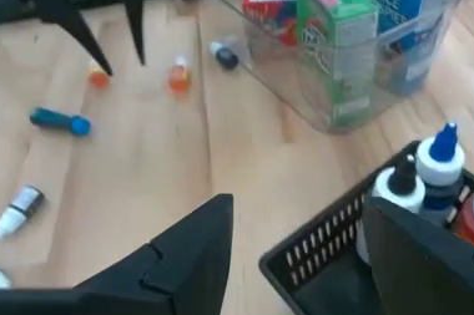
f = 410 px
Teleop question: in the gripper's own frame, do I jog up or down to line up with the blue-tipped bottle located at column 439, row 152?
down
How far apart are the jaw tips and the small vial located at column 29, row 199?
12.8 in
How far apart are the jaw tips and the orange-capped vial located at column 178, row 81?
14.2 in
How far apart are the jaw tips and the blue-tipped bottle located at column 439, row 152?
6.0 in
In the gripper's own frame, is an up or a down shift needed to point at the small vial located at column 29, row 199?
down
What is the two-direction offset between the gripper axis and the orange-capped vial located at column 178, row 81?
left: 4.3 in, then down: 1.5 in
